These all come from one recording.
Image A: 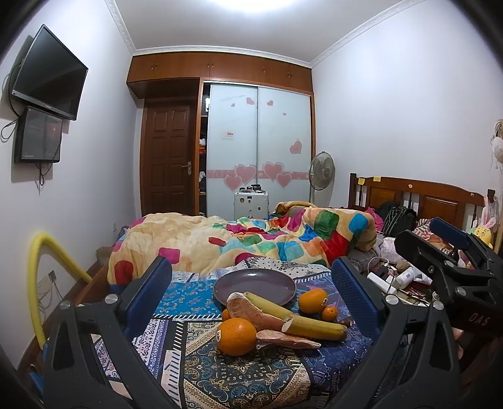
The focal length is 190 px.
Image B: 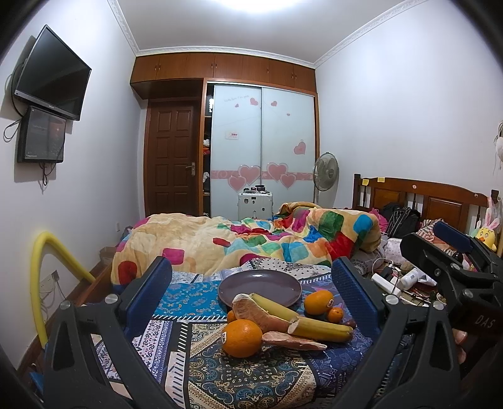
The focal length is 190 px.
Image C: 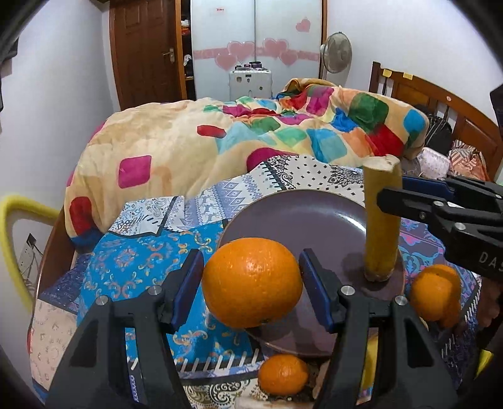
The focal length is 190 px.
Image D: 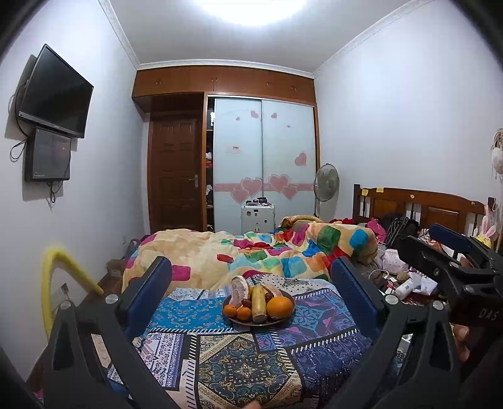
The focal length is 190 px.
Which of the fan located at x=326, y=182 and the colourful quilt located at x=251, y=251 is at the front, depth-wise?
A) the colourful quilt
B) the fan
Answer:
A
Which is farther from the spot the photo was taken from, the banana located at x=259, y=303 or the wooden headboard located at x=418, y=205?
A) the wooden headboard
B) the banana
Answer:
A
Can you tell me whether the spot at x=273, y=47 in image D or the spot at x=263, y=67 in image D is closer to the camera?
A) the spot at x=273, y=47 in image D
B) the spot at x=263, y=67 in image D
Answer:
A
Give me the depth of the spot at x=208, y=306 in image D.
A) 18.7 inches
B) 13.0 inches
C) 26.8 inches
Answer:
A
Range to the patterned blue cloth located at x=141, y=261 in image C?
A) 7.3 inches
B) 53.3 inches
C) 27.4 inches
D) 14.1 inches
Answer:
A
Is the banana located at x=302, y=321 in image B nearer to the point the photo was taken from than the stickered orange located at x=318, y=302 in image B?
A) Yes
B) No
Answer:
A
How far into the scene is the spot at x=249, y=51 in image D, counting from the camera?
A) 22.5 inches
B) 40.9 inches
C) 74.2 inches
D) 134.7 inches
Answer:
C
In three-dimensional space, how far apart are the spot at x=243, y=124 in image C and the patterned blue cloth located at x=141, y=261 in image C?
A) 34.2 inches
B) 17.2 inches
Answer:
B
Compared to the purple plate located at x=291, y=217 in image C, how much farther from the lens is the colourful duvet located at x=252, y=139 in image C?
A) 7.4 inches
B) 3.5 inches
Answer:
A
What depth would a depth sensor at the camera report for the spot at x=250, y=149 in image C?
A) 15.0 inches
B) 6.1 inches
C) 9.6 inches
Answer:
A
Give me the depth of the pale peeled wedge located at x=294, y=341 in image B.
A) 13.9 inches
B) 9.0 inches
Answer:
B
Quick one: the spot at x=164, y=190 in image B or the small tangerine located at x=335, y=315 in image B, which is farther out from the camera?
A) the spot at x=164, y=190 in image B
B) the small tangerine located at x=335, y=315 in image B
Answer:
A
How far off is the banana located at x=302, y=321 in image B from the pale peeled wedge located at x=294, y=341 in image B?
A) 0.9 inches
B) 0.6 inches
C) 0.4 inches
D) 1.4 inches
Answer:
D
